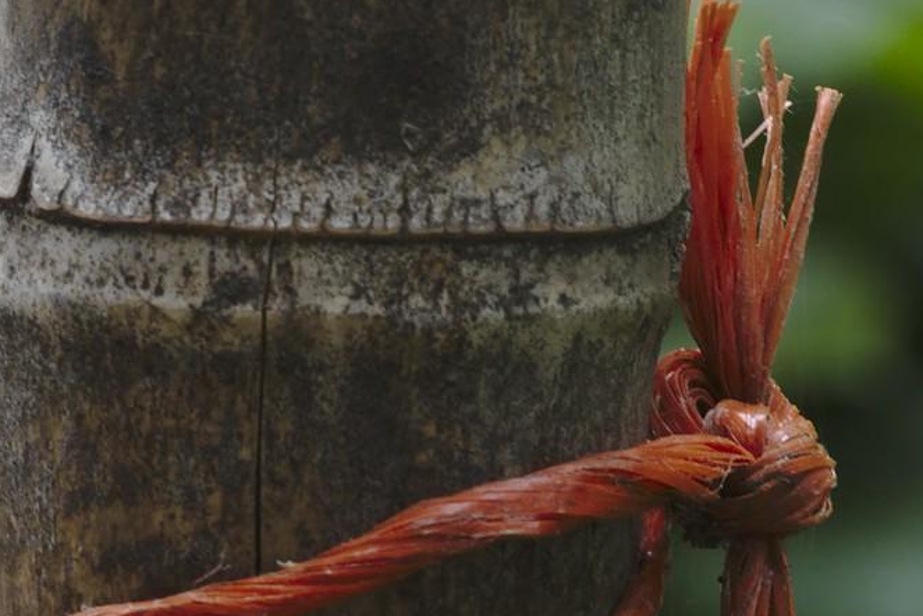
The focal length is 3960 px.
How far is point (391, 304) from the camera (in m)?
0.311
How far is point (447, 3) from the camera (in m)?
0.306
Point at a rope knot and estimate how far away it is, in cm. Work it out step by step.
Pixel: (766, 473)
Opposite edges: (719, 545), (792, 407)
Size in pixels = √((792 − 719)² + (545 − 407)²) = 156 px
Real size ≈ 1.3 cm
Distance = focal length × real size / size in pixels = 3960 × 1.3 / 156 = 33.0 cm
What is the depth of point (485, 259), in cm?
31.1
